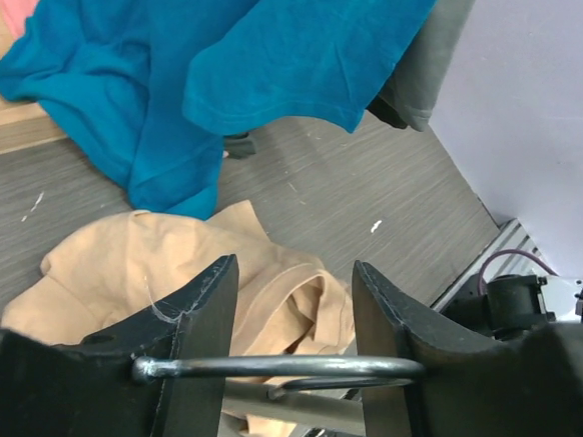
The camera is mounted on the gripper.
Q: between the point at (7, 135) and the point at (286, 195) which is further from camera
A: The point at (286, 195)
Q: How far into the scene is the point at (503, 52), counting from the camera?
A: 68.5 cm
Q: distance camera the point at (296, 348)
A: 38.9 cm
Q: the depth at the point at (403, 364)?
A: 7.2 cm
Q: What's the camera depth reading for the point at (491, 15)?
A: 67.6 cm
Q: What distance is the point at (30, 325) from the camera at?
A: 35.6 cm
